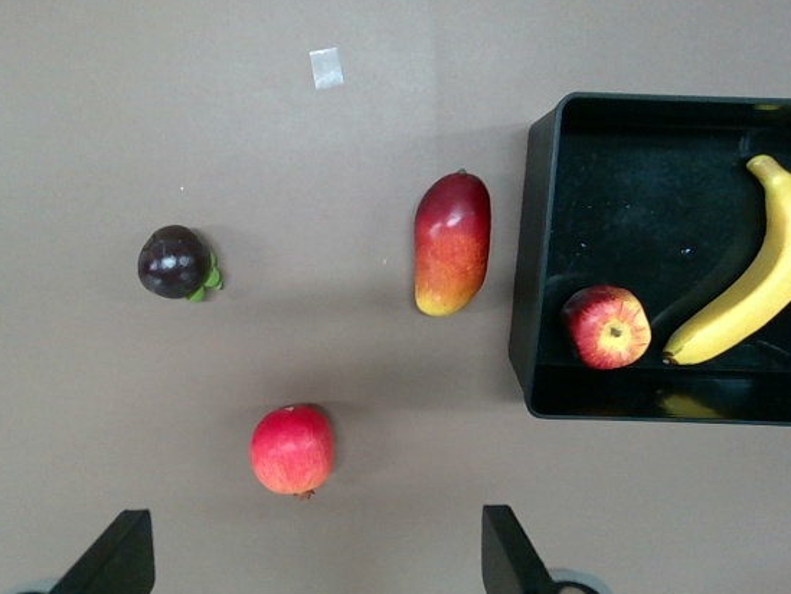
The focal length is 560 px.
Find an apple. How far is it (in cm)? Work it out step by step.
Location: (602, 316)
Edges: (590, 287), (626, 365)
Size in the image = sqrt((626 - 590)^2 + (365 - 287)^2) = 86 px
Actual size: about 7.1 cm
Depth = focal length * actual size / size in the image = 560 * 7.1 / 86 = 46.2 cm
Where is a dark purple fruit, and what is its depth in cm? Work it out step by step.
Location: (176, 266)
Edges: (139, 263), (215, 263)
Size in the image = 215 - 139 = 76 px
Actual size: about 6.2 cm
Depth = focal length * actual size / size in the image = 560 * 6.2 / 76 = 45.7 cm
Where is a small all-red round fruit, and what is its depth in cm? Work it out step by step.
Location: (291, 450)
Edges: (283, 493), (301, 404)
Size in the image = sqrt((301 - 283)^2 + (493 - 404)^2) = 91 px
Actual size: about 7.9 cm
Depth = focal length * actual size / size in the image = 560 * 7.9 / 91 = 48.6 cm
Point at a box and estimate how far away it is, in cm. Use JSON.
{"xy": [644, 202], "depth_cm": 49.0}
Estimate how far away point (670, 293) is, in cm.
50.9
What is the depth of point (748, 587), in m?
0.574
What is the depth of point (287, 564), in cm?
58.0
